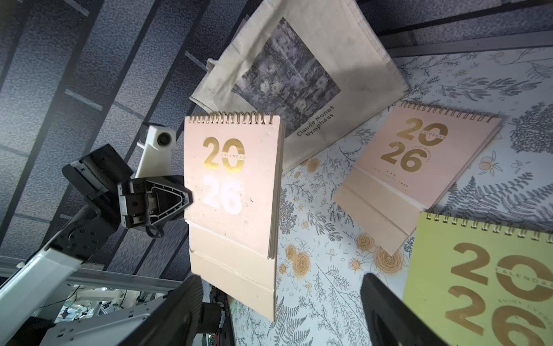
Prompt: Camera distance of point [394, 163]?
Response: 12.8 inches.

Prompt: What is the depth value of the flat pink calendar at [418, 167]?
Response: 11.6 inches.

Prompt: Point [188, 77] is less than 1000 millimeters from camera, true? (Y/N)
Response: Y.

